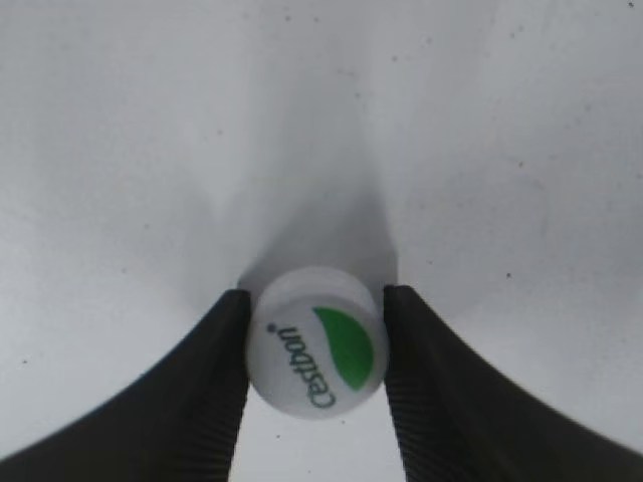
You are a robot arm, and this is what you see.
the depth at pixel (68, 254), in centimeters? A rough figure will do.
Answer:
Approx. 11 centimeters.
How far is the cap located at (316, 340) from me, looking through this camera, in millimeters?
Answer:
Approx. 104 millimeters.
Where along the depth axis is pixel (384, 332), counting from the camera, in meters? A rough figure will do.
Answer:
Approx. 0.11 meters.
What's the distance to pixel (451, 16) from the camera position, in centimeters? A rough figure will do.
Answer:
Approx. 9 centimeters.
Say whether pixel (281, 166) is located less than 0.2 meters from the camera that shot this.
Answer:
Yes.
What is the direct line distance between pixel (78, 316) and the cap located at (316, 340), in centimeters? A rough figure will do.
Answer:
Approx. 6 centimeters.
